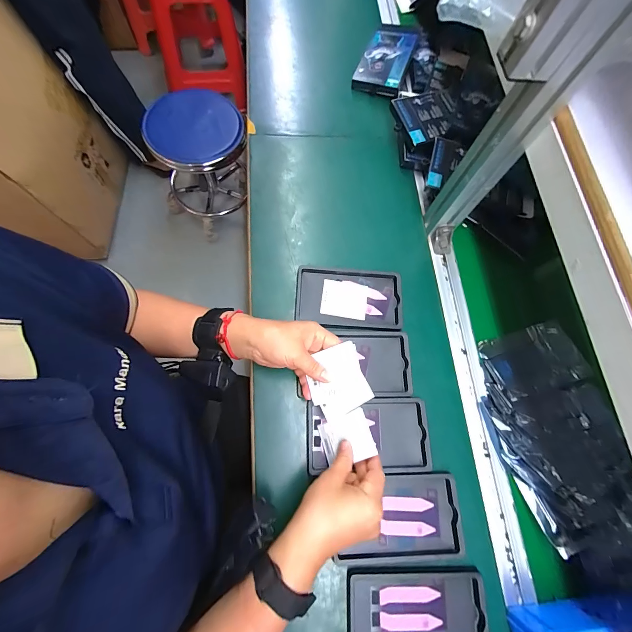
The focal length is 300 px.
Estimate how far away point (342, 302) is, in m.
0.459
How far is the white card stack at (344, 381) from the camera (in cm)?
36.8
